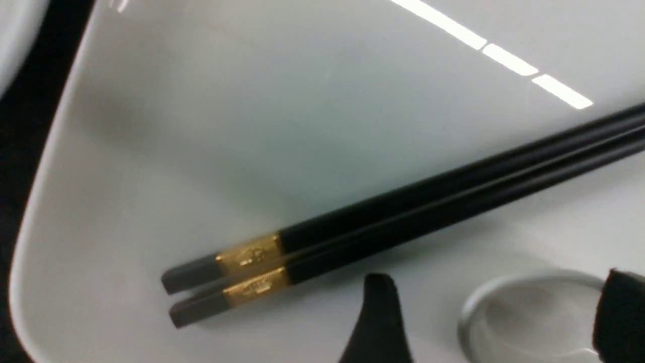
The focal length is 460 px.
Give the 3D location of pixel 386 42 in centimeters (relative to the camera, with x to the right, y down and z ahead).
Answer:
(1.6, -4.2, 13.2)

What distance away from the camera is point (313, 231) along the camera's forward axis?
0.140 m

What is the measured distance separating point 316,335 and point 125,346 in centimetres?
6.5

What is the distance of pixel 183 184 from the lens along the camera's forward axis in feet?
0.472

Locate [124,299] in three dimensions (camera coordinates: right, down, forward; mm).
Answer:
(-69, 36, 152)

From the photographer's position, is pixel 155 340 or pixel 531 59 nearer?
pixel 531 59

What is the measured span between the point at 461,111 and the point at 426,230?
37 millimetres

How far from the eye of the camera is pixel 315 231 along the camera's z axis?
0.140 m

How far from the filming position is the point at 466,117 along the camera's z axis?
0.135 meters

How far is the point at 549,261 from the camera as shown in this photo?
0.144m

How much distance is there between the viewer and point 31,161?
0.143 m

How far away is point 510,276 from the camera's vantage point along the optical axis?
0.146 meters

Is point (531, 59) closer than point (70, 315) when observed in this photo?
Yes

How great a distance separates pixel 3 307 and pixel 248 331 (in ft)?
0.280

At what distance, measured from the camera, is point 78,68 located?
135mm

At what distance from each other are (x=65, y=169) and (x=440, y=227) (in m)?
0.117

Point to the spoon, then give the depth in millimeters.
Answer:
[529,317], 148 millimeters
